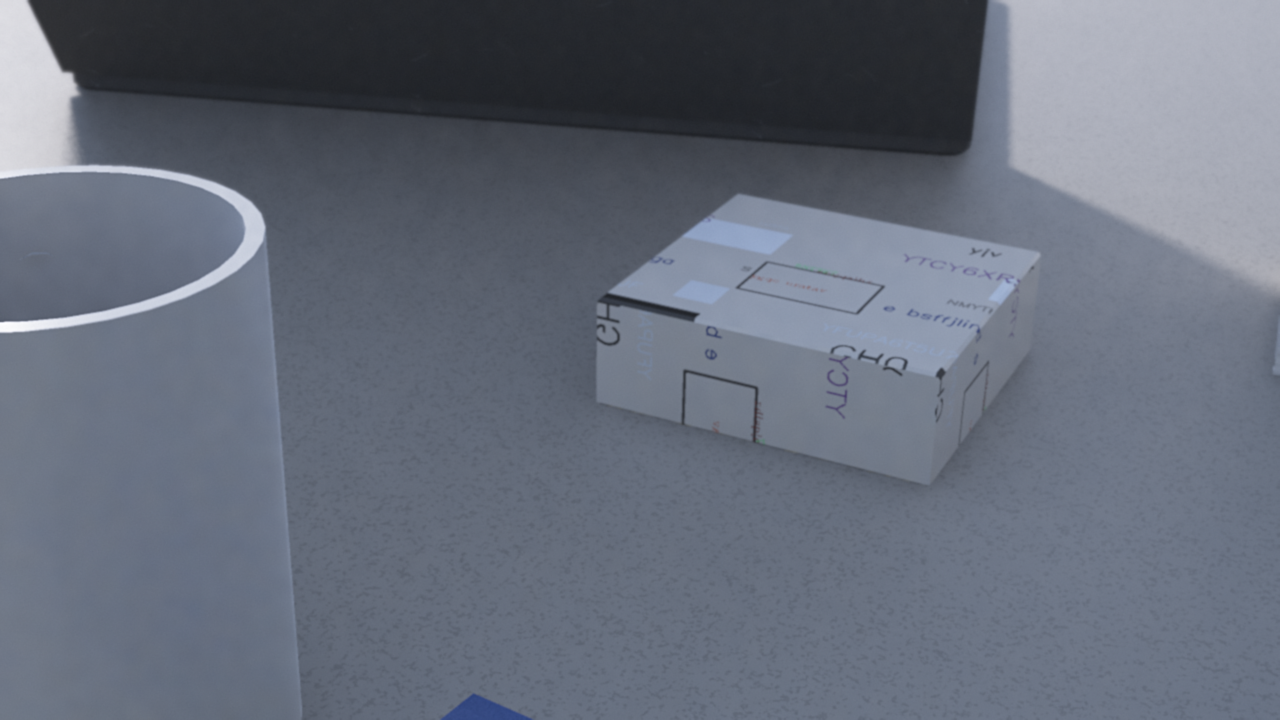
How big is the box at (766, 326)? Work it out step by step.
Real size ≈ 10.6 cm
Edge pixels: (604, 295), (1011, 374)
Size in pixels = √((1011 - 604)² + (374 - 295)²) = 415 px
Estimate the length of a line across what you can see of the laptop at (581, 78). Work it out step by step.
Real size ≈ 32.4 cm
Edge pixels: (73, 78), (978, 78)
Size in pixels = 978 - 73 = 905 px
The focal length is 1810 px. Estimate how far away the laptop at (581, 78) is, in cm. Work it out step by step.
Depth = focal length · real size / size in pixels = 1810 · 32.4 / 905 = 64.8 cm
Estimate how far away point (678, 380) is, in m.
0.43
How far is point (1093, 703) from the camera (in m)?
0.34
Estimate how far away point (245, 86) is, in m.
0.65
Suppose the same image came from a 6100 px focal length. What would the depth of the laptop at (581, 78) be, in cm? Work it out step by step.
Depth = focal length · real size / size in pixels = 6100 · 32.4 / 905 = 218.4 cm
